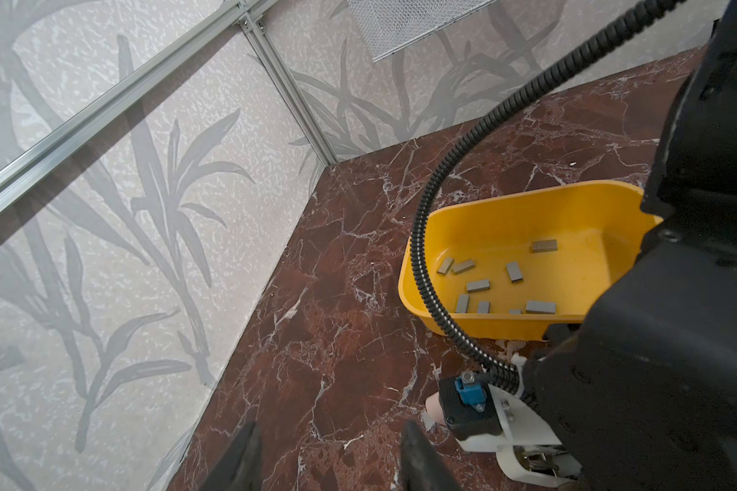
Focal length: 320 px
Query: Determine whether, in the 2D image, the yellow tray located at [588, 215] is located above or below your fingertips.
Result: above
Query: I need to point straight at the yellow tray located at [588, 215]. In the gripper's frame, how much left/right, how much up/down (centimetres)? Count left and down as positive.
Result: [-30, 4]
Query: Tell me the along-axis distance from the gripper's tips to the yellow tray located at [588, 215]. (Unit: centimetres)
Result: 28
